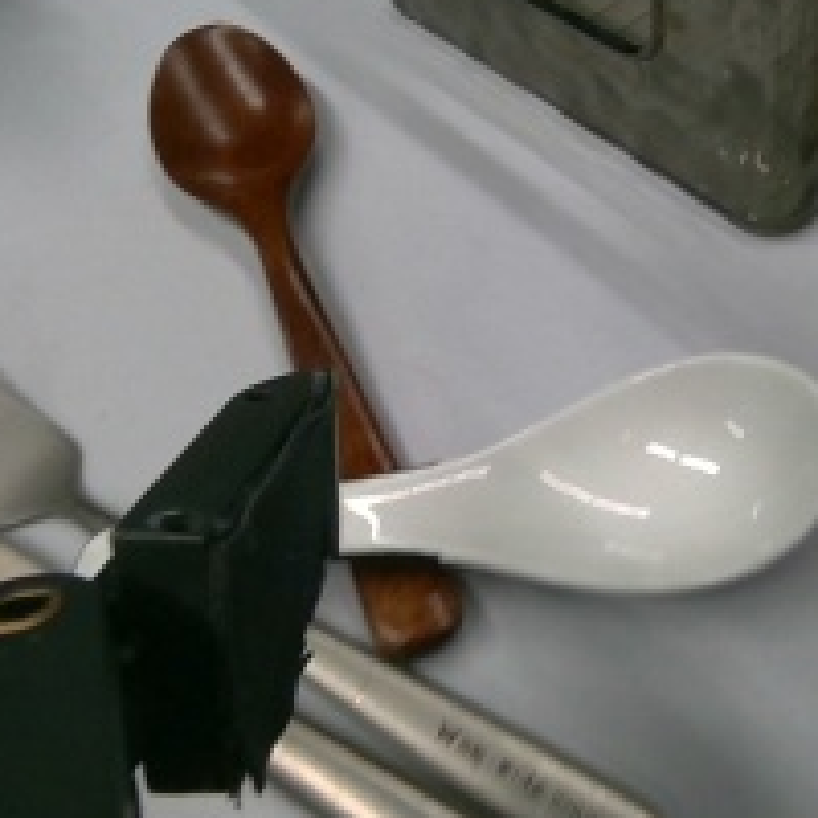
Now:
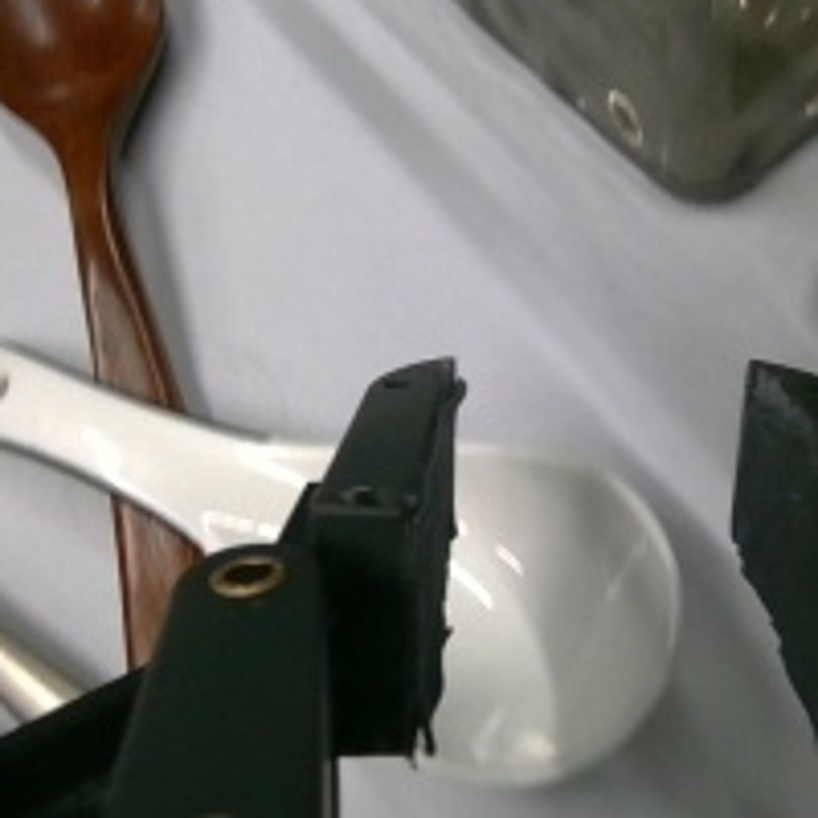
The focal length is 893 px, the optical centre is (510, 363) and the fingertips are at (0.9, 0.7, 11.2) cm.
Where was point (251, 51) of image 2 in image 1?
[382, 146]
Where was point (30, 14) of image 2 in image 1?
[208, 120]
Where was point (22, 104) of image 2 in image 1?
[205, 188]
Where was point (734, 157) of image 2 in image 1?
[799, 197]
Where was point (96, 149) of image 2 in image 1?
[276, 218]
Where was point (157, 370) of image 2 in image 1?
[351, 380]
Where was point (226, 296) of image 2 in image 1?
[393, 328]
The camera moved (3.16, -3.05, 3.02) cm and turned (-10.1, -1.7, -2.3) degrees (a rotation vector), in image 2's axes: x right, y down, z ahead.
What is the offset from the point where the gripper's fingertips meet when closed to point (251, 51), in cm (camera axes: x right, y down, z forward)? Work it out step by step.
Same point in image 1: (382, 146)
Lens distortion: small
Corrected for the turn = (382, 146) rotated by (10.1, 1.7, 2.3) degrees = (415, -34)
Parallax in x = 415 - 251 = 164 px
Pixels from centre = 415 - 510 = -95 px
Depth = (focal length · move right - pixels from centre · move ahead) / parallax = (893 · 3.16 - (-95) · 3.02) / 164 = (2821.88 - (-286.9)) / 164 = 3108.78 / 164 = 19.0 cm
Right of the camera = (x - centre x) · depth / focal length = (251 - 510) · 19.0 / 893 = -5.5 cm
Down from the camera = (y - centre y) · depth / focal length = (51 - 363) · 19.0 / 893 = -6.6 cm
From the fingertips = (right, down, depth) - fingertips = (-5.5, -6.6, 19.0) - (0.9, 0.7, 11.2) = (-6.4, -7.3, 7.8) cm
Between the fingers? no
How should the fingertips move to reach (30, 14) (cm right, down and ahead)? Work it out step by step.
Same point in image 1: (208, 120)
Lens distortion: small
Corrected for the turn = (208, 120) rotated by (10.1, 1.7, 2.3) degrees = (232, -69)
Parallax in x = 232 - 30 = 202 px
Pixels from centre = 232 - 510 = -278 px
Depth = (focal length · move right - pixels from centre · move ahead) / parallax = (893 · 3.16 - (-278) · 3.02) / 202 = (2821.88 - (-839.56)) / 202 = 3661.44 / 202 = 18.1 cm
Right of the camera = (x - centre x) · depth / focal length = (30 - 510) · 18.1 / 893 = -9.7 cm
Down from the camera = (y - centre y) · depth / focal length = (14 - 363) · 18.1 / 893 = -7.1 cm
From the fingertips = (right, down, depth) - fingertips = (-9.7, -7.1, 18.1) - (0.9, 0.7, 11.2) = (-10.6, -7.8, 6.9) cm
Between the fingers? no
